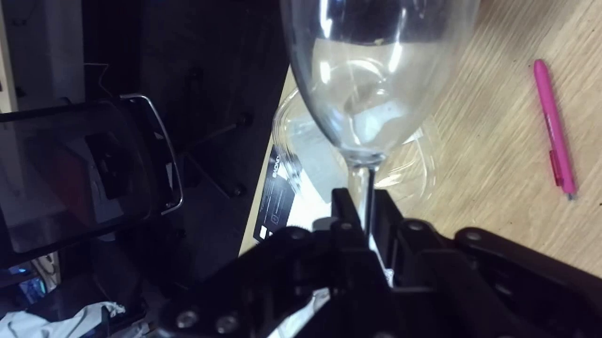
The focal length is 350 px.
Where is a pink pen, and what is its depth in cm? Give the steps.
Location: (558, 154)
Opposite edges: (537, 59), (568, 199)
Span in the image = √((568 − 537)² + (199 − 59)²) = 143 px
True span ≈ 15.0 cm
Distance = focal length × true span / span in the image = 350 × 15.0 / 143 = 36.7 cm
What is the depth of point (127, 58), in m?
2.698
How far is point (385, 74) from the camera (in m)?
0.128
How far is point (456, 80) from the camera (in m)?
0.405
